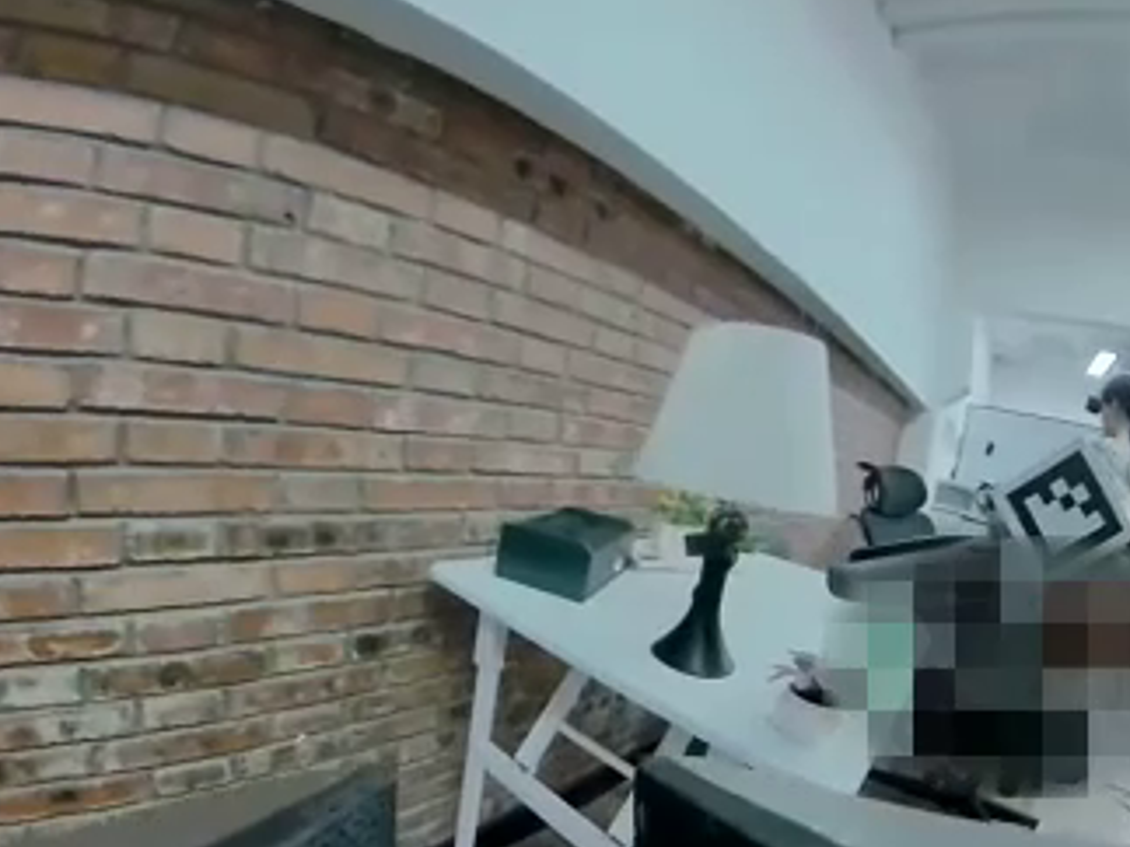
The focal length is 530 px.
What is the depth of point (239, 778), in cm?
68.5
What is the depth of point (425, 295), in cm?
72.1
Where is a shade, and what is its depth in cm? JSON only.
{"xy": [746, 432], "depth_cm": 47.0}
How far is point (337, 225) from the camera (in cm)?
61.6
